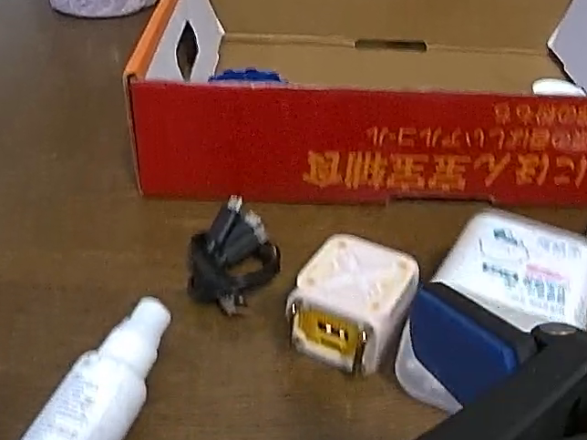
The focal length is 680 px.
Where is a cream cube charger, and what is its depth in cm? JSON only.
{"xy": [350, 302], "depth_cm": 24.3}
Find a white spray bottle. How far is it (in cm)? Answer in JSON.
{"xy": [90, 398], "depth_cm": 21.5}
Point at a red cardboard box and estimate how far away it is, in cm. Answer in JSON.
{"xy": [418, 143], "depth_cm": 32.8}
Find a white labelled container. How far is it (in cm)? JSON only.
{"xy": [519, 275], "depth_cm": 23.4}
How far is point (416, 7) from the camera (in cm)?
52.4
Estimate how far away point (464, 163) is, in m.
0.331
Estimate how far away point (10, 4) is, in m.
0.685
